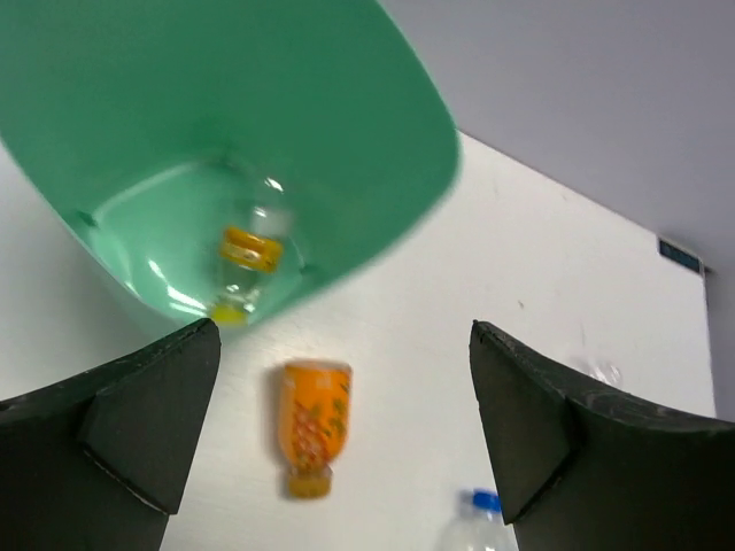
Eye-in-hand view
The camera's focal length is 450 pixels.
If someone who confuses left with right were asked to point at the object on the right here, which would they point at, the blue cap at (486, 499) or the orange bottle at (315, 385)?

the orange bottle

Shove the blue cap at (486, 499) toward the orange bottle at (315, 385): does it go left or right in this picture?

left

If you slide a sheet of paper down over the printed photo from its top edge, which of the orange bottle at (315, 385) or the blue cap at (486, 499) gets hidden first?

the orange bottle

